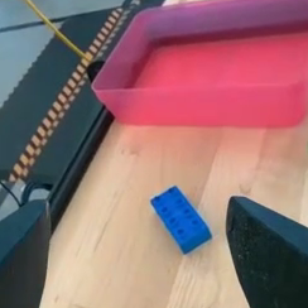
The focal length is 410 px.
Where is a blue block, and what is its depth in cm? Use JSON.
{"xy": [179, 221], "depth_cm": 39.0}
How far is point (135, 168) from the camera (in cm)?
48.9
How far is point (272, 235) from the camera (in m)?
0.082
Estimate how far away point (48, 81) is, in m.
2.492
